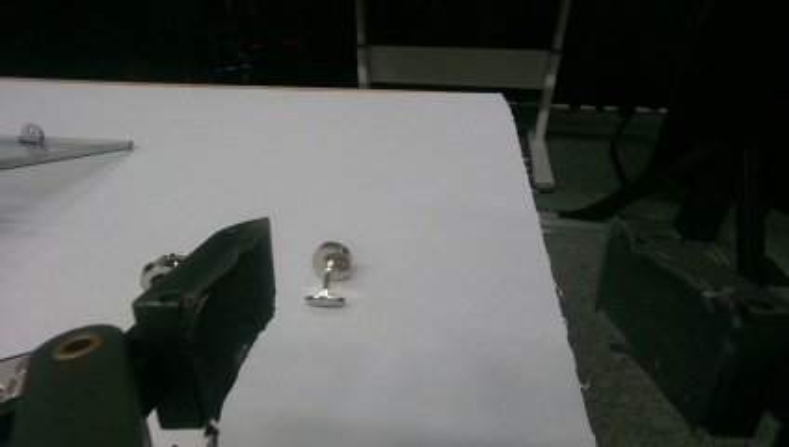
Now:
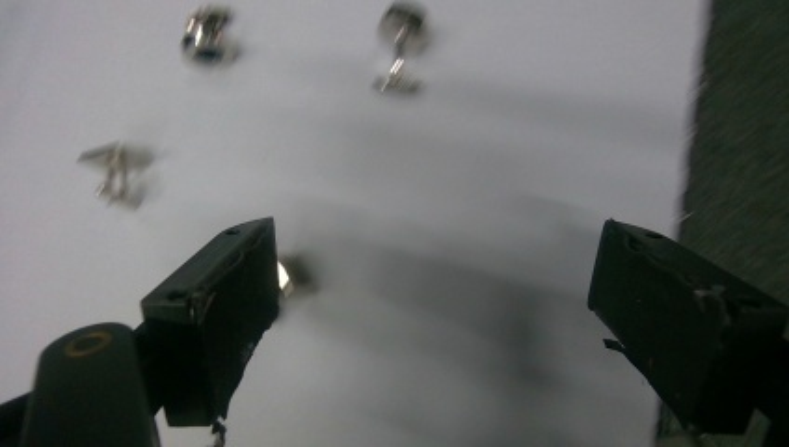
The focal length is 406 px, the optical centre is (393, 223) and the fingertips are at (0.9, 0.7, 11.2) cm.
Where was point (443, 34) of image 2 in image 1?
[364, 268]
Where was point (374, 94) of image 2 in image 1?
[305, 308]
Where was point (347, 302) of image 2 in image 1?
out of view
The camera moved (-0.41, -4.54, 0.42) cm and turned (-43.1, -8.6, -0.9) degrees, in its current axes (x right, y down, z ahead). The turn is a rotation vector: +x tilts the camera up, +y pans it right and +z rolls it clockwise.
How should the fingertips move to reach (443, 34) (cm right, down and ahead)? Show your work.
Same point in image 1: (364, 268)
Lens distortion: small
With the camera's turn undone = (364, 268) rotated by (43.1, 8.6, 0.9) degrees = (431, -81)
Shift in y = -81 − 34 = -115 px
Pixels from centre = -81 − 223 = -304 px
Depth = (focal length × move down − pixels from centre × move ahead) / shift = (406 × (-4.54) − (-304) × 0.42) / (-115) = (-1843.24 − (-127.68)) / (-115) = -1715.56 / (-115) = 14.9 cm
Right of the camera = (x − centre x) × depth / focal length = (443 − 393) × 14.9 / 406 = 1.8 cm
Down from the camera = (y − centre y) × depth / focal length = (34 − 223) × 14.9 / 406 = -6.9 cm
From the fingertips = (right, down, depth) − fingertips = (1.8, -6.9, 14.9) − (0.9, 0.7, 11.2) = (0.9, -7.6, 3.7) cm
Would the fingertips close on that exact spot? no
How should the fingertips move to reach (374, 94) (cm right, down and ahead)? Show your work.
Same point in image 1: (305, 308)
Lens distortion: small
With the camera's turn undone = (305, 308) rotated by (43.1, 8.6, 0.9) degrees = (364, -24)
Shift in y = -24 − 94 = -118 px
Pixels from centre = -24 − 223 = -247 px
Depth = (focal length × move down − pixels from centre × move ahead) / shift = (406 × (-4.54) − (-247) × 0.42) / (-118) = (-1843.24 − (-103.74)) / (-118) = -1739.5 / (-118) = 14.7 cm
Right of the camera = (x − centre x) × depth / focal length = (374 − 393) × 14.7 / 406 = -0.7 cm
Down from the camera = (y − centre y) × depth / focal length = (94 − 223) × 14.7 / 406 = -4.7 cm
From the fingertips = (right, down, depth) − fingertips = (-0.7, -4.7, 14.7) − (0.9, 0.7, 11.2) = (-1.6, -5.4, 3.5) cm
Would the fingertips close on that exact spot? no
